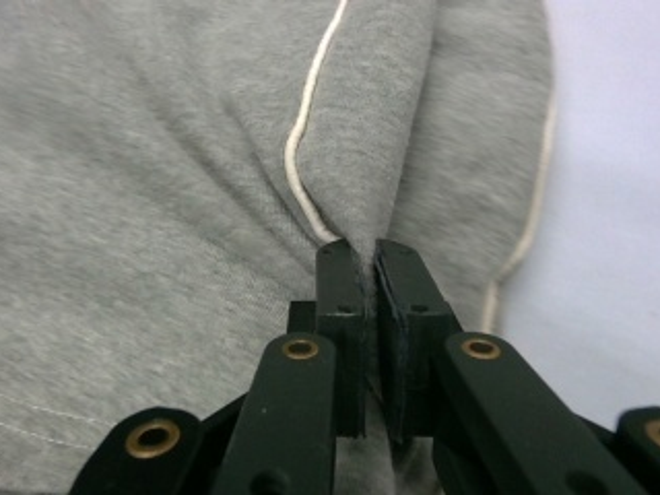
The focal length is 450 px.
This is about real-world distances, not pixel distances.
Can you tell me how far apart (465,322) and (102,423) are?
3.10 inches

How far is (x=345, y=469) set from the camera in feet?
0.27

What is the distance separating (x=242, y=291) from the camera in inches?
4.19

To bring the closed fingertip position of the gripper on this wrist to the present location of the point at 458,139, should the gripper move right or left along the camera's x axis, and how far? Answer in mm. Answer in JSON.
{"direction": "right", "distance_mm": 32}

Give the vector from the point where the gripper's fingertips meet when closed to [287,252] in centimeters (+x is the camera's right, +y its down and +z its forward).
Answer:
(-1.8, -0.5, 0.1)

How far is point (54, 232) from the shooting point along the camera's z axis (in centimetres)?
12.1

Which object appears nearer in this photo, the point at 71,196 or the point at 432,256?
the point at 432,256

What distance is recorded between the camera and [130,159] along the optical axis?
0.14 m

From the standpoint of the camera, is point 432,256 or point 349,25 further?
point 349,25

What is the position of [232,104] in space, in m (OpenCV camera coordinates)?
(-0.035, -0.051, 0.159)

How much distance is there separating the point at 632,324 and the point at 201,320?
4.30 inches

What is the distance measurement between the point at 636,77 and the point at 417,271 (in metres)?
0.14

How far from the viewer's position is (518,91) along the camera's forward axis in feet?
0.51

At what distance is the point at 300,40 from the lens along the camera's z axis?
17.3 centimetres

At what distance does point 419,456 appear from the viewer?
83mm

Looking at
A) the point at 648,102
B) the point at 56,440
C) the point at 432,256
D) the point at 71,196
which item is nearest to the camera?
the point at 56,440

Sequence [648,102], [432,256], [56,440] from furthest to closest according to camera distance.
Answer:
[648,102], [432,256], [56,440]

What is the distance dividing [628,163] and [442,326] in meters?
0.11

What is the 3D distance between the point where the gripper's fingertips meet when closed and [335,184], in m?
0.03

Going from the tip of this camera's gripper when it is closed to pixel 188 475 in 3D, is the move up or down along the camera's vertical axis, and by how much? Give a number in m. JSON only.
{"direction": "down", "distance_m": 0.019}

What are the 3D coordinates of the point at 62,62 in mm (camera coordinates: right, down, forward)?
(-105, -73, 174)

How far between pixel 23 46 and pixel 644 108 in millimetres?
238

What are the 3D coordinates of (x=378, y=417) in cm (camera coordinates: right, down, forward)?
(0.9, 3.3, 8.7)

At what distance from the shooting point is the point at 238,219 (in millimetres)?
123

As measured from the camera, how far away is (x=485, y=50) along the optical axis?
6.56 inches

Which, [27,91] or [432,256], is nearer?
[432,256]

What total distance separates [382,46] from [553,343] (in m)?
0.11
